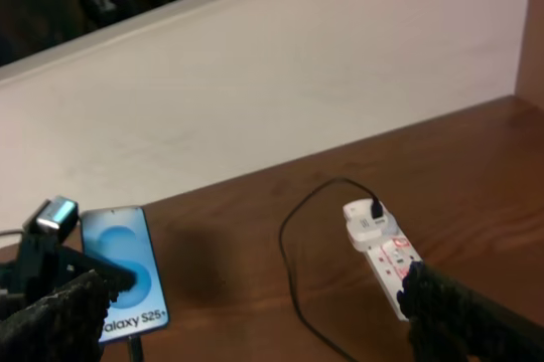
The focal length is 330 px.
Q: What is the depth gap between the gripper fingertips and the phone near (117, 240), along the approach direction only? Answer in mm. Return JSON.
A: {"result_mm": 244}
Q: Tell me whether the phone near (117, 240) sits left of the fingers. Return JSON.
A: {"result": true}
